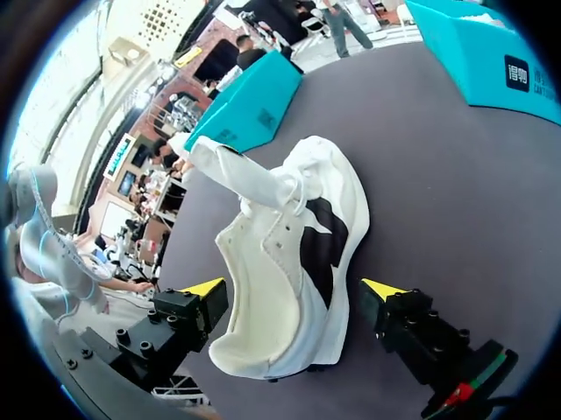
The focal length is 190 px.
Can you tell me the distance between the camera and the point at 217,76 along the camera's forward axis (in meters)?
4.286

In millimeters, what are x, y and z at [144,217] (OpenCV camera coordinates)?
(-2249, 34, 2119)

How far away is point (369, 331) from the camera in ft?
0.487

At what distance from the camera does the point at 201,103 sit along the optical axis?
12.271ft

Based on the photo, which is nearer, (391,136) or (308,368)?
(308,368)

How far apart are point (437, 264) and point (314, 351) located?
0.139 metres

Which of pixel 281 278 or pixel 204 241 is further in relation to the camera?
pixel 204 241

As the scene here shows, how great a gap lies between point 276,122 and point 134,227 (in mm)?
3125

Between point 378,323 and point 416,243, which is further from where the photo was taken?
point 416,243

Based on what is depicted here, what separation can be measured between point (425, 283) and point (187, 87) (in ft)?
22.888

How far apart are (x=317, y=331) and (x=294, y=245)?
7.3 centimetres

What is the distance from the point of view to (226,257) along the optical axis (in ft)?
0.498

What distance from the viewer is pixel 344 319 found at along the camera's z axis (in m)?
0.158

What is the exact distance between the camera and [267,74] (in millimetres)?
375

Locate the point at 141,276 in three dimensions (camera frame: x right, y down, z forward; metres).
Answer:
(-2.369, 0.953, 2.041)

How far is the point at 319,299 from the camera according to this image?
13.1 cm

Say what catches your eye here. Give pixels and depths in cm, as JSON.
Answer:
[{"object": "white shoe", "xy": [289, 254], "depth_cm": 12.6}]

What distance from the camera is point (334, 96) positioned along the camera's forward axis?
0.333 m
